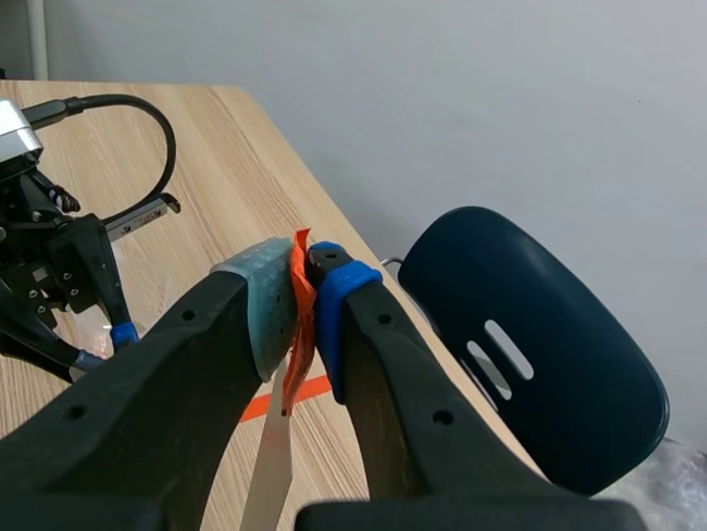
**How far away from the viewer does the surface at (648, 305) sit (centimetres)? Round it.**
127 centimetres

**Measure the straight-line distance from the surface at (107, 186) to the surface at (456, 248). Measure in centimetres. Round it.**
53 centimetres

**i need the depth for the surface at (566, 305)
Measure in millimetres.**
716 millimetres

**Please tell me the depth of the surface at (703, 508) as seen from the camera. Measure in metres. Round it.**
1.50 metres

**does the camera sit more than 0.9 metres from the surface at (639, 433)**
no

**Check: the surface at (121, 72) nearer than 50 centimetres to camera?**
no

